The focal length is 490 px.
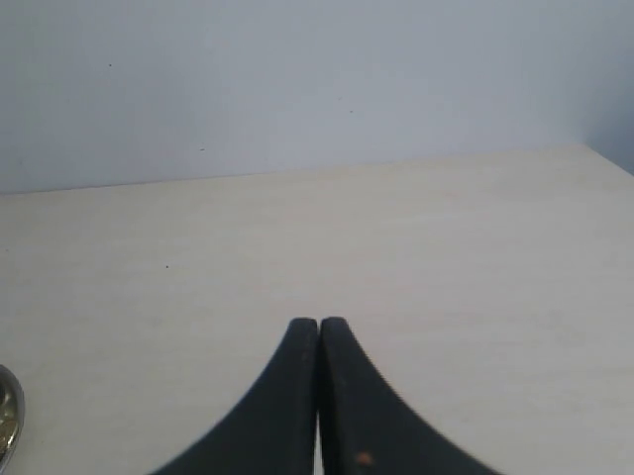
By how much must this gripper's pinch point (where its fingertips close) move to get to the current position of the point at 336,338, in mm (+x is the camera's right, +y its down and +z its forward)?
(3, -8, -17)

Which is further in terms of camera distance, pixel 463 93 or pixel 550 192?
pixel 463 93

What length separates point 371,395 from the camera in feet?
0.267

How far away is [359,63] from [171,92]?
0.235m

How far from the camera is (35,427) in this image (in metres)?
0.338

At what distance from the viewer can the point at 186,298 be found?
1.466 feet

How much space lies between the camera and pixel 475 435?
305 millimetres

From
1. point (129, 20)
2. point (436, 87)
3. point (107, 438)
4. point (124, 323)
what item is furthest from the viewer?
point (436, 87)

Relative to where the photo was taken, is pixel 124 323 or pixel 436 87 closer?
pixel 124 323

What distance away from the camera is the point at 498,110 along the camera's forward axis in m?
0.654

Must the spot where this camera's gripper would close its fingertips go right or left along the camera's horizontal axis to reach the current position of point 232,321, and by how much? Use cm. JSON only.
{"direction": "left", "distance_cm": 7.2}

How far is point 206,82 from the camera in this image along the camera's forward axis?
606mm

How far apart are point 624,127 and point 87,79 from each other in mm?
714

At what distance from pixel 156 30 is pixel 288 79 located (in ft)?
0.533

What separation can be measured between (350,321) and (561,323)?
0.164 meters

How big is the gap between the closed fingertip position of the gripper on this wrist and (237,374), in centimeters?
26.4

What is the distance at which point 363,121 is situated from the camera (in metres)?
0.647

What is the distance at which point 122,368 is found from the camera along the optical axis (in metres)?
0.379

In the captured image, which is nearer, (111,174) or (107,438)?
(107,438)

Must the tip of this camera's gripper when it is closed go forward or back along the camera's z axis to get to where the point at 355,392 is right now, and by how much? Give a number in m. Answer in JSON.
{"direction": "back", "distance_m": 0.038}

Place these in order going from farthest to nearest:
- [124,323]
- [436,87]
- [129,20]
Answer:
1. [436,87]
2. [129,20]
3. [124,323]

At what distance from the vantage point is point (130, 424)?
0.334 metres

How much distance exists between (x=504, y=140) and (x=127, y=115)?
1.656 ft

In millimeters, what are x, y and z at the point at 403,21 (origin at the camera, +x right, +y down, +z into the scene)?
(104, -233, 580)

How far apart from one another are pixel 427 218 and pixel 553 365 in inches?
8.81

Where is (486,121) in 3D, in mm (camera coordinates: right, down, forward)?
(230, -131, 661)

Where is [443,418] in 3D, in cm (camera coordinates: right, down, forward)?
(8.3, 12.9, 31.8)
